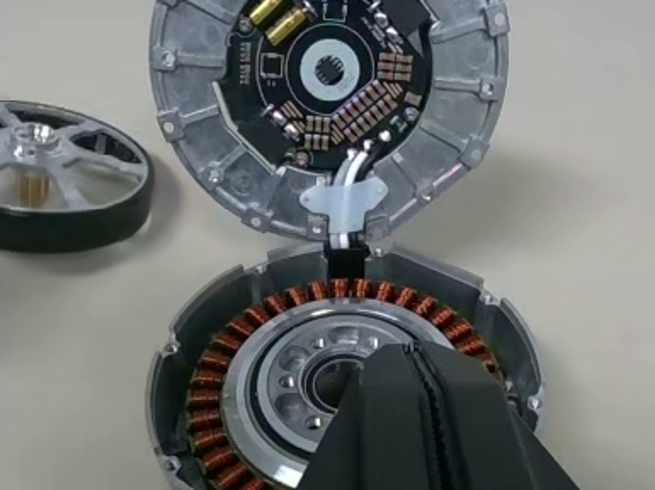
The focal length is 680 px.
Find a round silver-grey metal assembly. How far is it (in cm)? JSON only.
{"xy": [17, 176], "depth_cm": 22.7}
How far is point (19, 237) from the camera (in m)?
0.209
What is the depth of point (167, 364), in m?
0.169
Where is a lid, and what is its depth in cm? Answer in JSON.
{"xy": [330, 26], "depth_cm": 17.5}
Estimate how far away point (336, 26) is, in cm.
17.5
